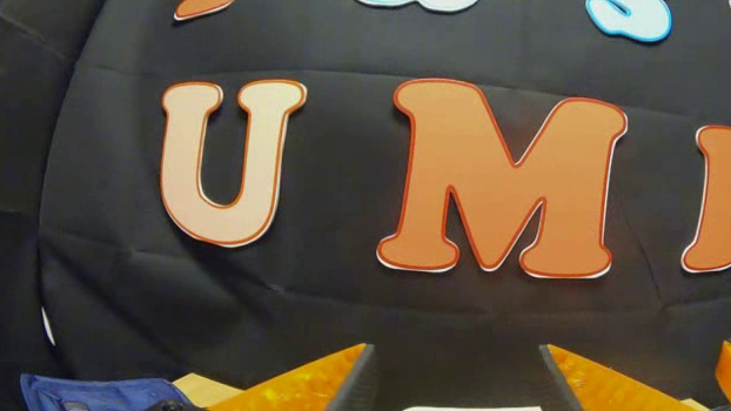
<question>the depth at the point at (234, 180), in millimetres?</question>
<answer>618 mm</answer>
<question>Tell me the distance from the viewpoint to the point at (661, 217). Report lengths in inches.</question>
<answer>18.6 in</answer>
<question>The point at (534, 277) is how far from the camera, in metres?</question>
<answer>0.536 m</answer>
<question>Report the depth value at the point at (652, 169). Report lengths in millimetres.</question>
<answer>474 mm</answer>
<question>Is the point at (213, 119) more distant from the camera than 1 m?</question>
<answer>nope</answer>
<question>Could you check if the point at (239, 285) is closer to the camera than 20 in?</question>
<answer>nope</answer>
